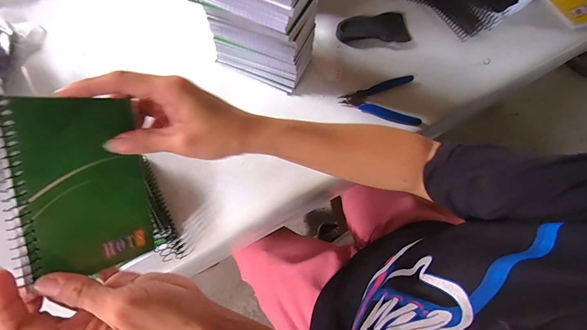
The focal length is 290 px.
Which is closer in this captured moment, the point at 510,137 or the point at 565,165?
the point at 565,165

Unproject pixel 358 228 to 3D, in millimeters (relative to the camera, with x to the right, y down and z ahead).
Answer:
(123, 122, 546)

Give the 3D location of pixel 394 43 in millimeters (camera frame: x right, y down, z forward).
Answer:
(164, -198, 467)

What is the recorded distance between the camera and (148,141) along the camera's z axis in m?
0.22

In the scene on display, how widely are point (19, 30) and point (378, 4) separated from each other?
591 millimetres

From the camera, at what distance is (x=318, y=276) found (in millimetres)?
475

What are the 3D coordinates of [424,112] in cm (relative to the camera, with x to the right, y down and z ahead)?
(20.0, -8.0, 43.7)

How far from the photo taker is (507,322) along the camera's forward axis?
0.19 m

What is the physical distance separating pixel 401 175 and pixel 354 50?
25.8cm

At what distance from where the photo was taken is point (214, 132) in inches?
8.78

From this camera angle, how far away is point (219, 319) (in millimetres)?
243

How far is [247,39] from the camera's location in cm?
39.3

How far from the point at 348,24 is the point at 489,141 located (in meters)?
1.31

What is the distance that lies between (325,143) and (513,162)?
15.7cm

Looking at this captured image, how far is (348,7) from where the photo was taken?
1.767 ft

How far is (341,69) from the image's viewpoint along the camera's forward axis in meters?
0.45

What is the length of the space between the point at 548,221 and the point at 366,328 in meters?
0.18

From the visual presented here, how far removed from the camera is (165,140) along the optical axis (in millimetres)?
220

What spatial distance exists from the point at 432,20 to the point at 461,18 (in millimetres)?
45

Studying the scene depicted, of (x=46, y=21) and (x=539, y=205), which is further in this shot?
(x=46, y=21)

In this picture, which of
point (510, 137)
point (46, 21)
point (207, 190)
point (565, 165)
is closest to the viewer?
point (565, 165)

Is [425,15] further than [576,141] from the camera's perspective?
No

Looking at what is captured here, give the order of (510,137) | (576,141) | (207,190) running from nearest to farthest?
(207,190) < (576,141) < (510,137)
